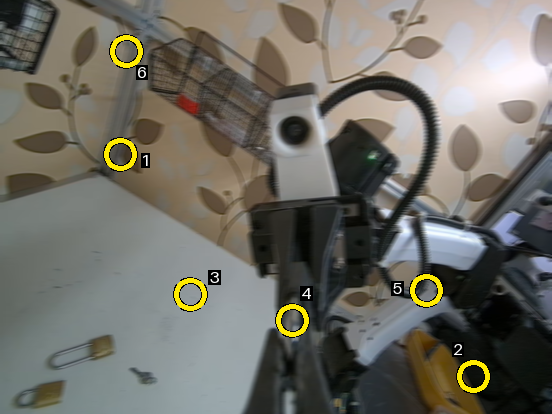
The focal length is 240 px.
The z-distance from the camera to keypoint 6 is 64.9 cm.
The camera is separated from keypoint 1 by 77.9 cm.
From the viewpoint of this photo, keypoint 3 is 56.2 cm away.
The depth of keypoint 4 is 9.3 cm.
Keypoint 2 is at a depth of 106.0 cm.
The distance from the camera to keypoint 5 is 41.9 cm.
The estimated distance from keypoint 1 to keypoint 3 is 49.3 cm.
